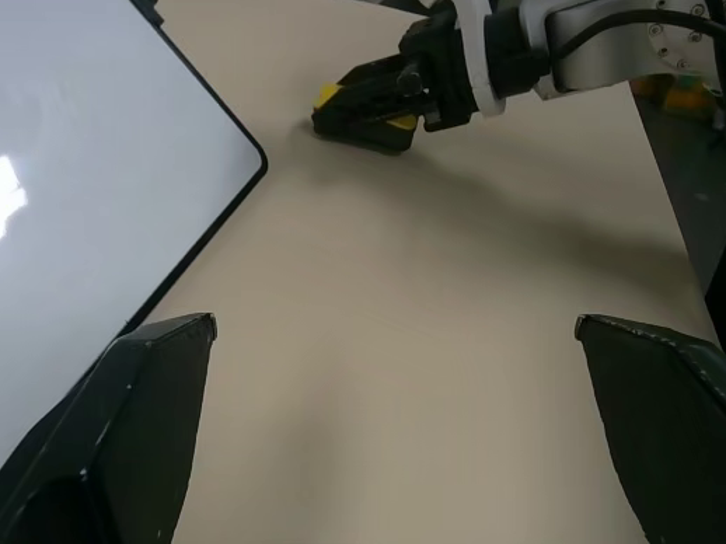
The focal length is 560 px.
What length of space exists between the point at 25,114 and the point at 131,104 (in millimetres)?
51

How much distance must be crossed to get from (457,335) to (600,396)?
0.530 ft

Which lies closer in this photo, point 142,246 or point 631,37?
point 142,246

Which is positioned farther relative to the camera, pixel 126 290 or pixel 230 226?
pixel 230 226

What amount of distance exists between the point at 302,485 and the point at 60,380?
0.09m

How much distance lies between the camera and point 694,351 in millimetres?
74

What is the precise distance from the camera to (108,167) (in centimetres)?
22.8

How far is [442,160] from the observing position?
0.37 meters

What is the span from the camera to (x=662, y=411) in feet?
0.25

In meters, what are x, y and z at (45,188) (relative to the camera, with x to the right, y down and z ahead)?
(-0.119, -0.031, 0.204)

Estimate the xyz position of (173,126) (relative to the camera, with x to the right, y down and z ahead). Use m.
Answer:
(-0.092, -0.070, 0.266)

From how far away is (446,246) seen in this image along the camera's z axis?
306mm

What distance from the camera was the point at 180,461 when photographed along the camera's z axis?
8.2 centimetres

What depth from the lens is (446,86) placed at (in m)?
0.31

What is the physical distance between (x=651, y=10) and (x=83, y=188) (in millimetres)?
264

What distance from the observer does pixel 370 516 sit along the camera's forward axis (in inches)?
7.29

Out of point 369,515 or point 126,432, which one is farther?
point 369,515

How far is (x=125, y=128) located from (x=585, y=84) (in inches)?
9.12

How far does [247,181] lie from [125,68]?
0.08 m

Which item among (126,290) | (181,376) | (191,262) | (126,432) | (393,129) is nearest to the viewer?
(126,432)

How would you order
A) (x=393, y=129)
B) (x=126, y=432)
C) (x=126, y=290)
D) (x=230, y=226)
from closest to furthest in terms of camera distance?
(x=126, y=432) < (x=126, y=290) < (x=230, y=226) < (x=393, y=129)

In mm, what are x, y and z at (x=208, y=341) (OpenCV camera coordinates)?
(-29, 13, 101)

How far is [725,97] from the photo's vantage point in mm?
271
